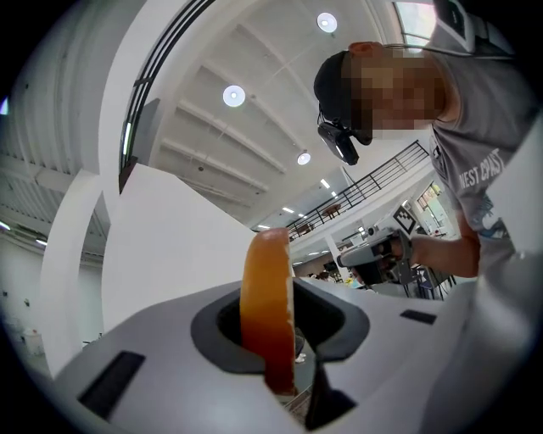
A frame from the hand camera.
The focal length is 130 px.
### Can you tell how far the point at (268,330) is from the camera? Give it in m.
0.07 meters

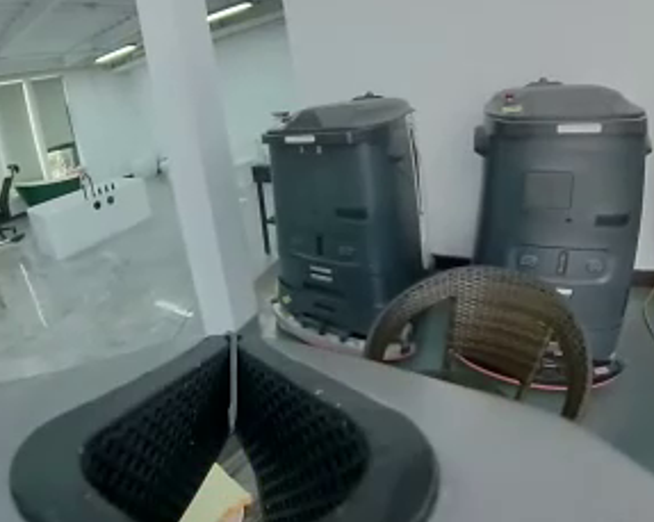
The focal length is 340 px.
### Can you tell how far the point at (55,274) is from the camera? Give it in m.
2.65 meters

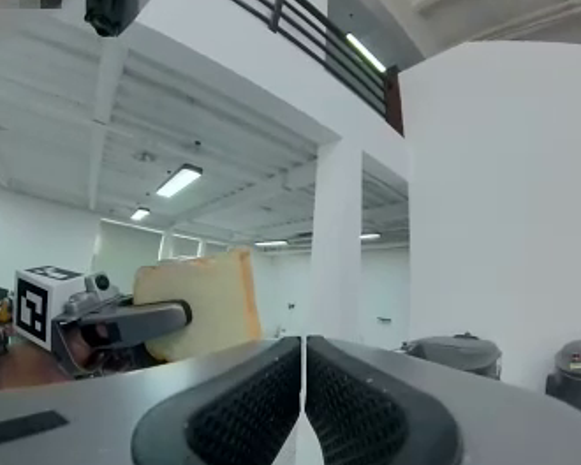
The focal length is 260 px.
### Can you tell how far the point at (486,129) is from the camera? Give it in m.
1.54 meters

